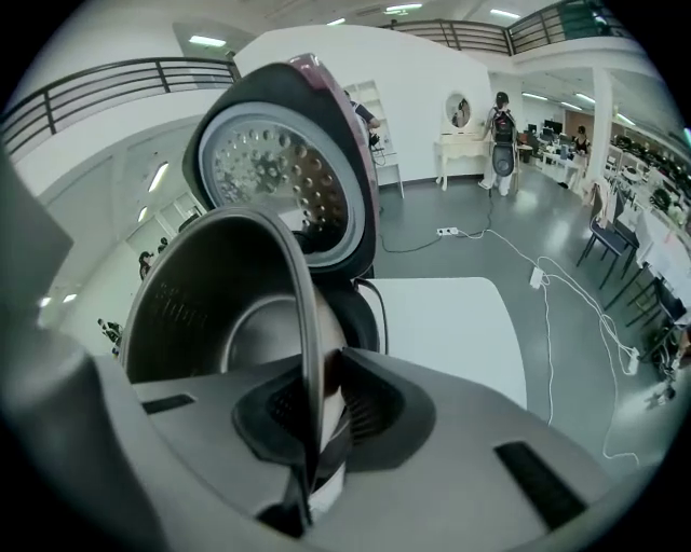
the surface at (388, 223) observed depth ... 6.8 ft.
distance camera to the surface at (416, 317) ... 1.2 ft.
d(the surface at (458, 217), the surface at (484, 268)) ... 2.9 ft.
measured distance the surface at (416, 317) to the surface at (388, 223) ... 6.2 ft.
camera depth of the surface at (384, 221) ... 7.0 ft.
